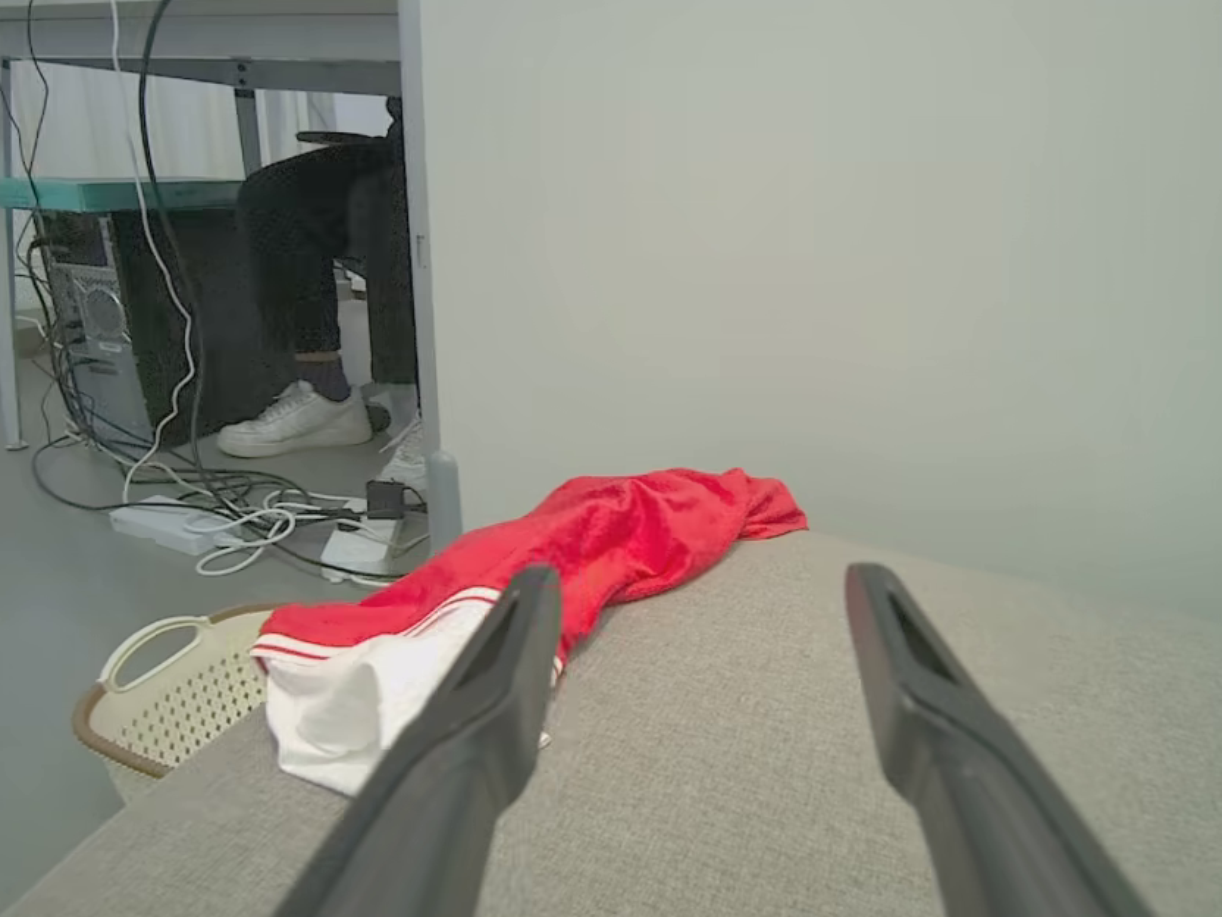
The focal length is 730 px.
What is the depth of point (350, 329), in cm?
155.9
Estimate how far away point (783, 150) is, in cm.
67.3
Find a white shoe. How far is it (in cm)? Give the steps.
Pixel: (304, 419)
Edges: (225, 426), (365, 407)
Size in pixels = sqrt((365 - 225)^2 + (426 - 407)^2) = 141 px
Physical size ≈ 28.0 cm
Depth = focal length * physical size / size in pixels = 730 * 28.0 / 141 = 145.0 cm
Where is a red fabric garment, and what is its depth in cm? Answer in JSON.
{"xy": [632, 534], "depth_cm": 43.6}
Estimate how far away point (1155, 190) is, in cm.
60.3
